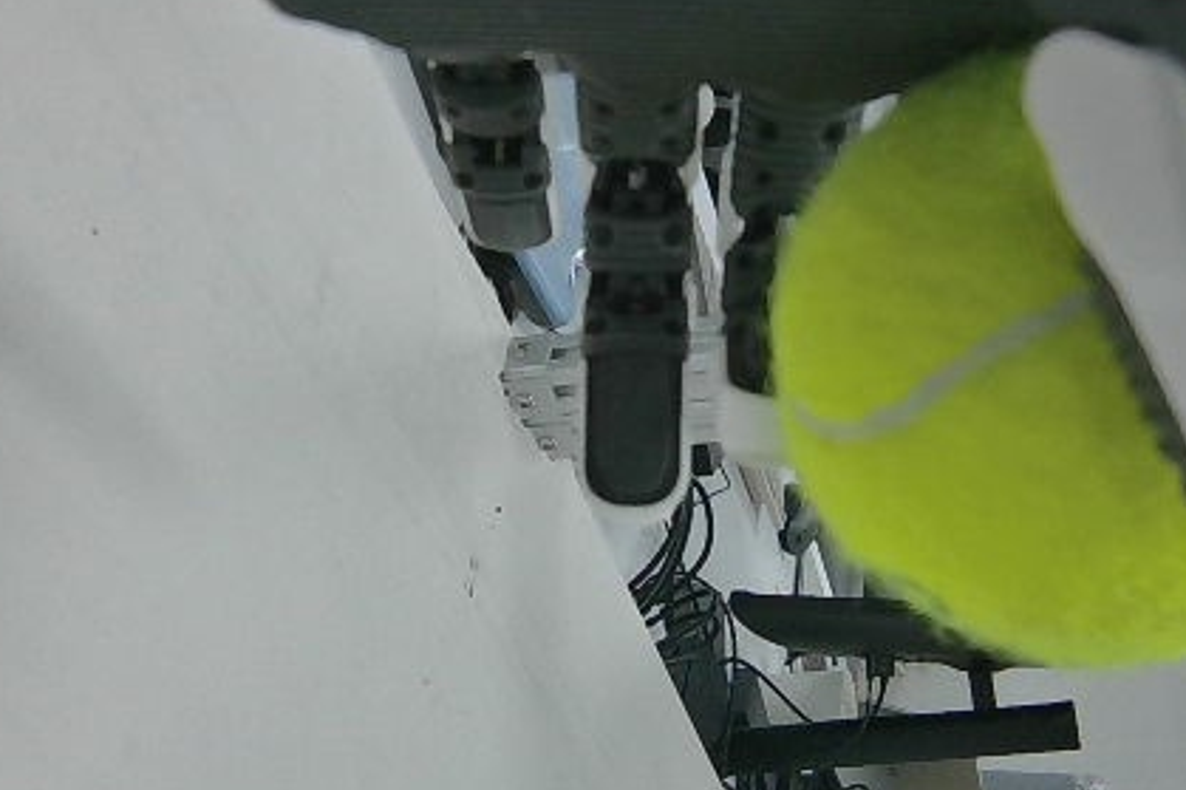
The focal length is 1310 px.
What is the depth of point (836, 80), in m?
0.101
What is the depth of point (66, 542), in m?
0.374
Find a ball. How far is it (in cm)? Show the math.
Position in the image: (972, 443)
Endpoints: (860, 140), (1074, 667)
Apparent size = √((1074 - 860)² + (667 - 140)²) = 569 px
Real size ≈ 4.9 cm
Depth = focal length · real size / apparent size = 1310 · 4.9 / 569 = 11.3 cm
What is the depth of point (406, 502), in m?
0.563
